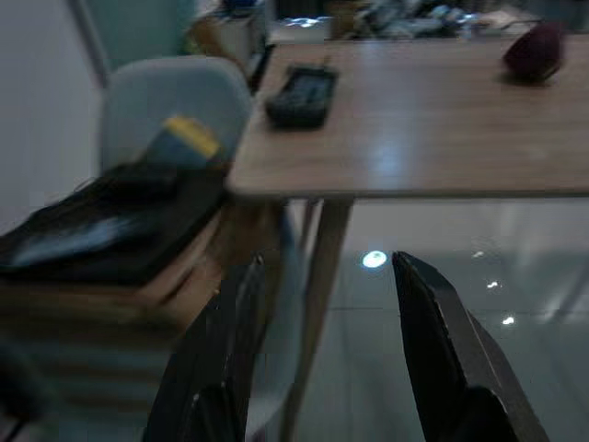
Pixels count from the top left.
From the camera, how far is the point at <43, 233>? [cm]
Looks like 42.7 cm.

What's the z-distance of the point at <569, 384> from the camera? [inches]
The camera is 36.9 in from the point at <569, 384>.

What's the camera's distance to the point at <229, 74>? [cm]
About 54.7 cm.

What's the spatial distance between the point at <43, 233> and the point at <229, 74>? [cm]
Roughly 32.3 cm.

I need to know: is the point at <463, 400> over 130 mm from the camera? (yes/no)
No.

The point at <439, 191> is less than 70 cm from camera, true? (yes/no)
Yes.

